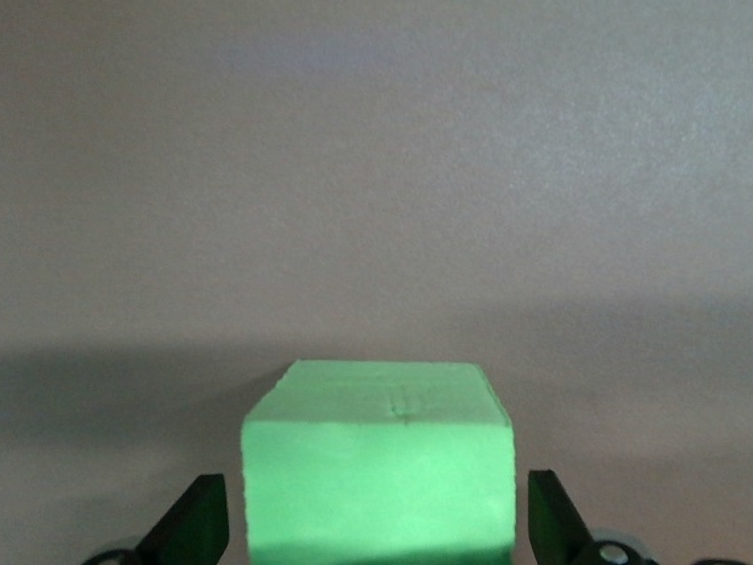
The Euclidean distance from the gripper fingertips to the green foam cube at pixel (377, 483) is 6 cm.
